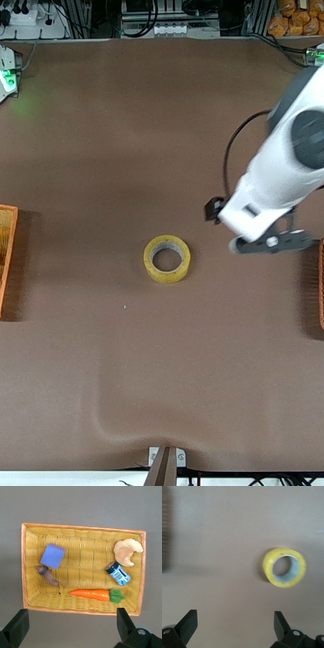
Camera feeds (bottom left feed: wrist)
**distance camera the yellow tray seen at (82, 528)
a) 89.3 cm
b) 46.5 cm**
b

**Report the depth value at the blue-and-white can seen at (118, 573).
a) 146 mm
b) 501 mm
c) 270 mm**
b

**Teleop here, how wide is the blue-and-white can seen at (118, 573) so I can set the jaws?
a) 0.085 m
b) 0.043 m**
b

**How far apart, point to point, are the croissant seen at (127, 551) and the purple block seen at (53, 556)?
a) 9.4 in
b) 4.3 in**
a

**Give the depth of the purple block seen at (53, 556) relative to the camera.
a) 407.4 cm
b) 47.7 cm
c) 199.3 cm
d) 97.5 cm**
b

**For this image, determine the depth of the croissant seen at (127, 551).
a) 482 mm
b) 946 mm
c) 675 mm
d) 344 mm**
a

